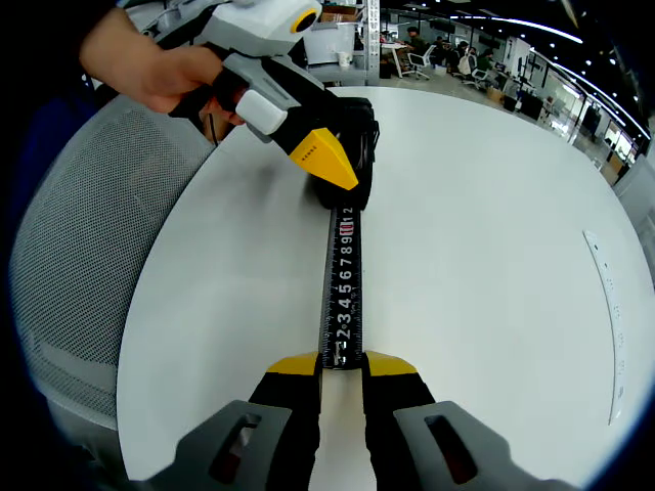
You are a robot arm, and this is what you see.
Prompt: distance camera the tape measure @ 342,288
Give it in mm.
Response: 129 mm

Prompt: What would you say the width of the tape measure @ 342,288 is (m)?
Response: 0.022 m

